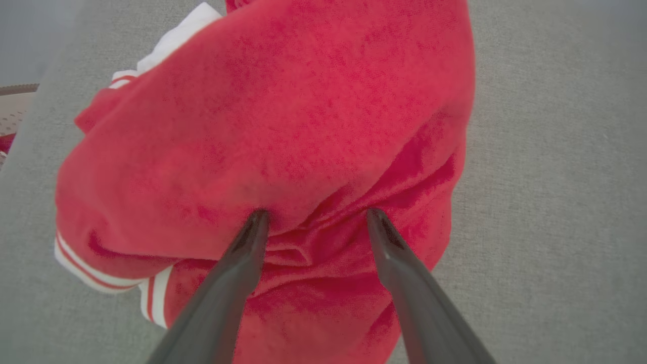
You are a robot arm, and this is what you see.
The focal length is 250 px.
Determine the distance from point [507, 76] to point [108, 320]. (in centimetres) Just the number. 37.3
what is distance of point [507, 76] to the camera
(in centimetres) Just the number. 22.2
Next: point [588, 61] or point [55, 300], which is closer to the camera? point [55, 300]
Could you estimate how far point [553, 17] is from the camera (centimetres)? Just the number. 25.9
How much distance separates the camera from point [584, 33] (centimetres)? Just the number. 25.6
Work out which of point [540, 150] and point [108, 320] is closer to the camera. point [108, 320]
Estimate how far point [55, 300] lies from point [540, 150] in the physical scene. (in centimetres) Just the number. 38.5
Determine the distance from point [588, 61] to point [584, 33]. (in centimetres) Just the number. 4.8
